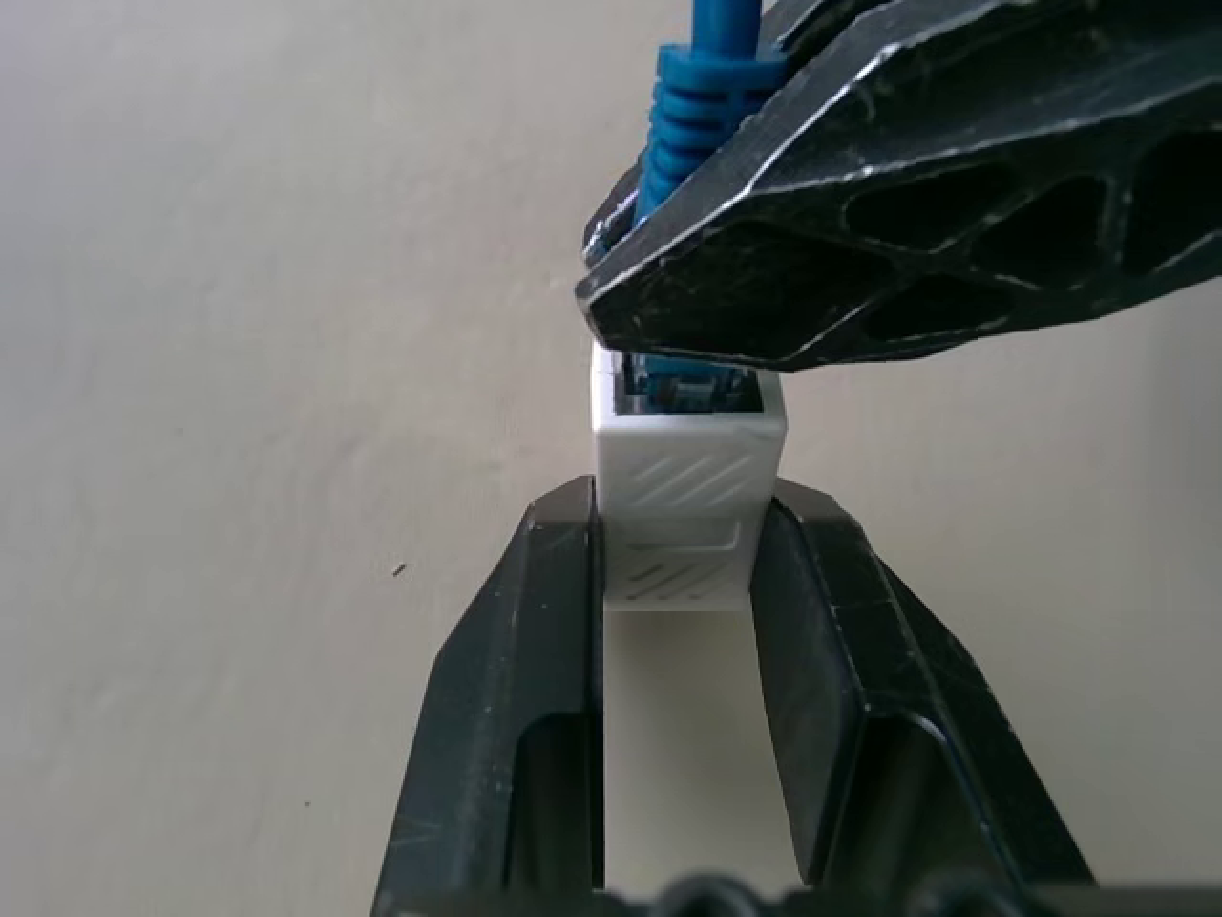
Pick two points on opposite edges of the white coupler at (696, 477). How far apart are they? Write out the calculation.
Real size ~ 1.9 cm
Opposite edges: (596, 477), (774, 477)
Apparent size = 774 - 596 = 178 px
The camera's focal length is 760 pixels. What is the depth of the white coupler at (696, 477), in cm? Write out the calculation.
Distance = focal length * real size / apparent size = 760 * 1.9 / 178 = 8.1 cm
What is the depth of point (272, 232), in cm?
11.9
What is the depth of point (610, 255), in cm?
7.0
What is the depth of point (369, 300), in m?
0.12
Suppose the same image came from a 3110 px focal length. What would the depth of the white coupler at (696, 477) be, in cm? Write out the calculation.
Distance = focal length * real size / apparent size = 3110 * 1.9 / 178 = 33.2 cm
